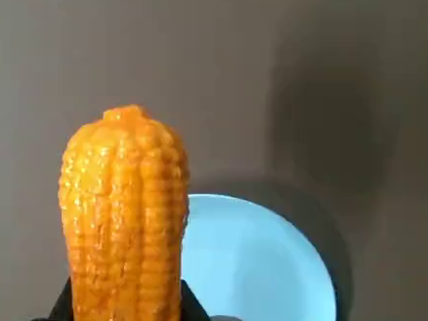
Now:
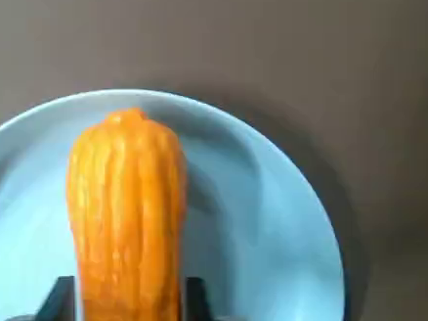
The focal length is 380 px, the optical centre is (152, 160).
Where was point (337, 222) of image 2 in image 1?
[329, 254]
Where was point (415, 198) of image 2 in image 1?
[381, 234]
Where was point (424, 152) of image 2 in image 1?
[384, 205]
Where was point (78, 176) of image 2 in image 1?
moved
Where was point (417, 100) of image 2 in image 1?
[376, 172]
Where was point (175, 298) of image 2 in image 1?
moved
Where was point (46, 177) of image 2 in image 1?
hidden
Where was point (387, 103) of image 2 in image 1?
[356, 176]
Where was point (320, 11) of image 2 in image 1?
[305, 124]
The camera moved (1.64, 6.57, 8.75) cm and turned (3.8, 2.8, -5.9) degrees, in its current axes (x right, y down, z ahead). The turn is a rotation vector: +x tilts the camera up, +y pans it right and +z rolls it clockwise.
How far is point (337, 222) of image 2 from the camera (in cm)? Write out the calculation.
In image 1: (329, 254)
Lens distortion: small
Corrected for the turn = (329, 254) rotated by (-3.8, -2.8, 5.9) degrees = (298, 296)
Parallax in y = 296 - 222 = 74 px
Pixels from centre = 296 - 160 = 136 px
Depth = (focal length · move down - pixels from centre · move ahead) / parallax = (380 · 6.57 - 136 · 8.75) / 74 = (2496.6 - 1190) / 74 = 1306.6 / 74 = 17.7 cm
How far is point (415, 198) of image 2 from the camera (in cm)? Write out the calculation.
In image 1: (381, 234)
Lens distortion: small
Corrected for the turn = (381, 234) rotated by (-3.8, -2.8, 5.9) degrees = (350, 280)
Parallax in y = 280 - 198 = 82 px
Pixels from centre = 280 - 160 = 120 px
Depth = (focal length · move down - pixels from centre · move ahead) / parallax = (380 · 6.57 - 120 · 8.75) / 82 = (2496.6 - 1050) / 82 = 1446.6 / 82 = 17.6 cm
